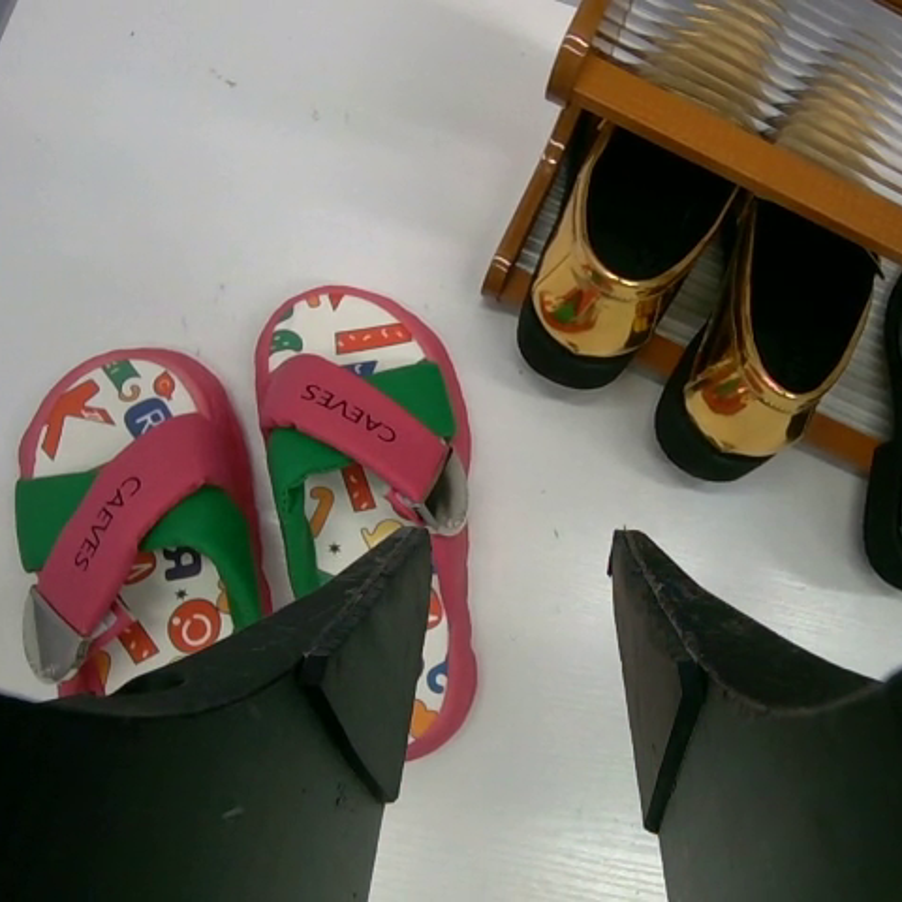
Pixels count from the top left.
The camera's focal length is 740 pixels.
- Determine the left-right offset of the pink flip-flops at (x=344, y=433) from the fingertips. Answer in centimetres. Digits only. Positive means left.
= +8.6
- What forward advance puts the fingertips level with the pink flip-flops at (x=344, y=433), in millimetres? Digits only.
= 139
